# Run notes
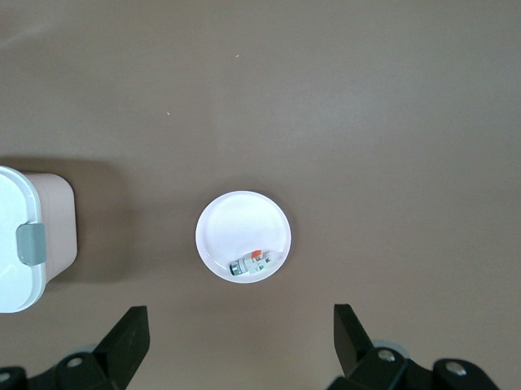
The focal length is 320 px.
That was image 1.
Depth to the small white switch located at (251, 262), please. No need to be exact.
0.60 m
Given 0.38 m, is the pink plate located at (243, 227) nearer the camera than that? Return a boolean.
false
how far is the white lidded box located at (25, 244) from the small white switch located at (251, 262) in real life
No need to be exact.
0.37 m
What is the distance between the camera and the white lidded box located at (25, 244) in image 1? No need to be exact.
0.48 m
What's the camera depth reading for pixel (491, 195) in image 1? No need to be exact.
0.60 m
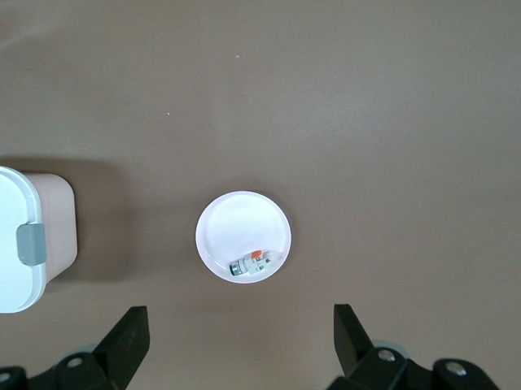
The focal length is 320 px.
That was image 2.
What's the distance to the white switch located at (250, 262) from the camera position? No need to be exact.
0.60 m
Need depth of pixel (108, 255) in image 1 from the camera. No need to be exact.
0.64 m
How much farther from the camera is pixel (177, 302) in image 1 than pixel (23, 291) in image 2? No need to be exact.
0.16 m
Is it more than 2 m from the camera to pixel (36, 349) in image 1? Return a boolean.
false
